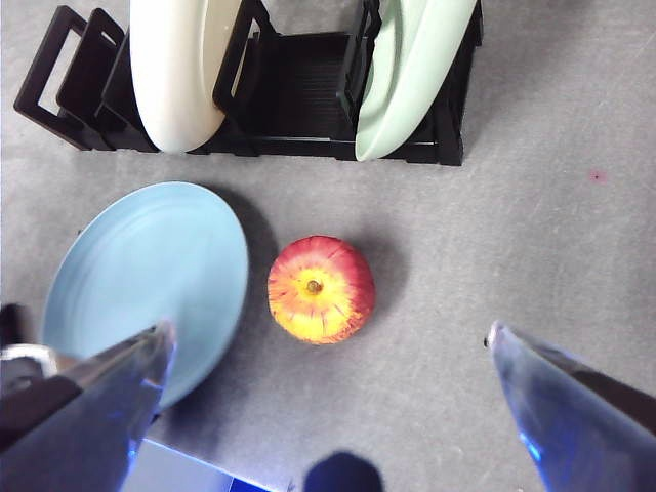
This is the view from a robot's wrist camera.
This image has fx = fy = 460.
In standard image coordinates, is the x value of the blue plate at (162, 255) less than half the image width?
yes
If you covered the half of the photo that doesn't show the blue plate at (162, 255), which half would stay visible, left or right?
left
